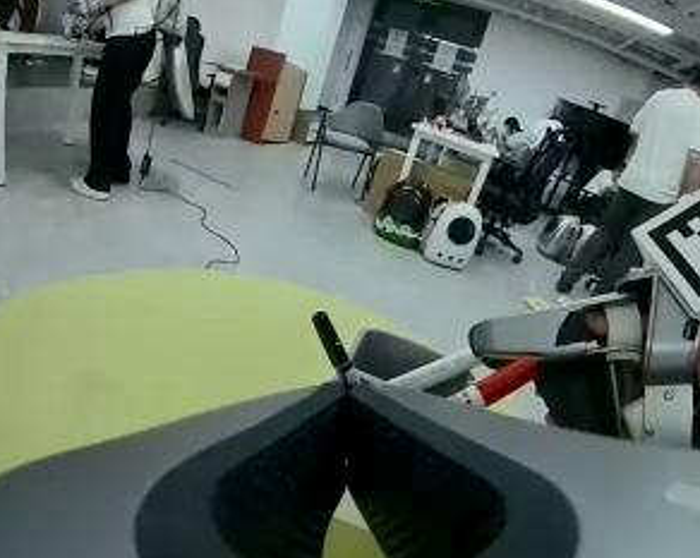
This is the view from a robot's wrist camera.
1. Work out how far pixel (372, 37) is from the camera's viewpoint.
Roughly 13.7 ft from the viewpoint.
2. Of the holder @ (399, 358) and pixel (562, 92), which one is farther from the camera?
Pixel (562, 92) is deeper.
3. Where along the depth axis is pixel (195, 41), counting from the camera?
Around 9.1 ft.
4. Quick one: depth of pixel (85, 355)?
Its depth is about 0.7 ft.
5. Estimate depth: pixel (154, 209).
I'd estimate 5.7 ft.
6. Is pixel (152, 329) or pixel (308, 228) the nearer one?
It's pixel (152, 329).
